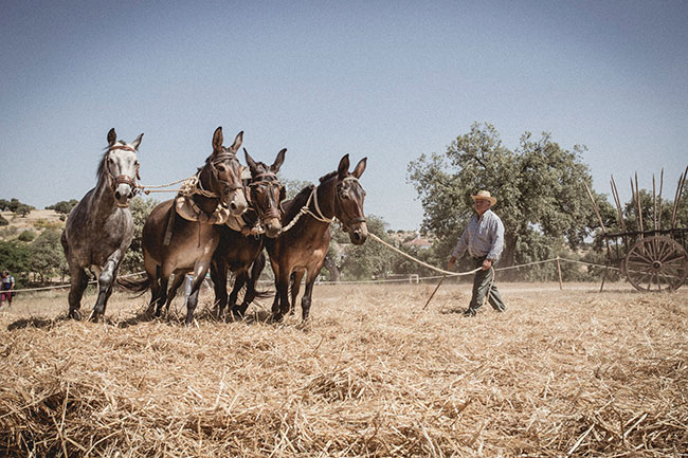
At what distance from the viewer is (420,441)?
1904 millimetres

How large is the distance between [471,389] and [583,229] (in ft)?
137

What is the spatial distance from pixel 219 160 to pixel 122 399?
118 inches

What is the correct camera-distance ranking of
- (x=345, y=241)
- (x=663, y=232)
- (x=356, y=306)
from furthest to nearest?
(x=345, y=241)
(x=663, y=232)
(x=356, y=306)

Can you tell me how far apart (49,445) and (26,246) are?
32.3 metres

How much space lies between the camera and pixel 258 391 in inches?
93.7

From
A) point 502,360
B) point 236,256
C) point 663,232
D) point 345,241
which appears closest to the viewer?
point 502,360

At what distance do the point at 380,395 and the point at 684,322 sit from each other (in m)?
5.55

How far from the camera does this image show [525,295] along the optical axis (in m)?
12.8

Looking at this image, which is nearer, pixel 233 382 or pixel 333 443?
pixel 333 443

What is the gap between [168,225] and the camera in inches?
188

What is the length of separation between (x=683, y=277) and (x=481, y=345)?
437 inches

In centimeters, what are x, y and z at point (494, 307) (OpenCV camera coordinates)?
(276, 143, 716)

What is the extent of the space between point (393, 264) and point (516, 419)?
196ft

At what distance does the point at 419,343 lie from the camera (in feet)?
12.5

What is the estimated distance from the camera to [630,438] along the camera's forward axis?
2021 millimetres

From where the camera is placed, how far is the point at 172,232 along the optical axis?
187 inches

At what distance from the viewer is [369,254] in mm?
54000

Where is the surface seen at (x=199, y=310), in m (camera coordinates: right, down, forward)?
(-2.43, 1.37, 6.59)

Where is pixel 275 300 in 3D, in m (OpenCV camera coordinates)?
(-1.08, 1.14, 6.18)

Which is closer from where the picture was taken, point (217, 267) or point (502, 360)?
point (502, 360)

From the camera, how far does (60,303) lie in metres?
13.5
